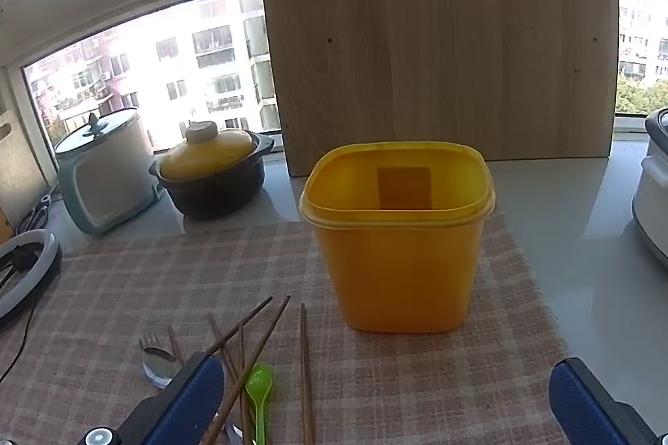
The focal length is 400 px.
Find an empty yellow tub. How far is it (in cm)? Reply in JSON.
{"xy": [397, 237], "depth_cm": 27.6}
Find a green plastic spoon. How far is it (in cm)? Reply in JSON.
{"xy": [260, 438], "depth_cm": 27.4}
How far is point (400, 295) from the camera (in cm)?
32.0
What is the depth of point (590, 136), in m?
0.599
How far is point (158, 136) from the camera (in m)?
0.683
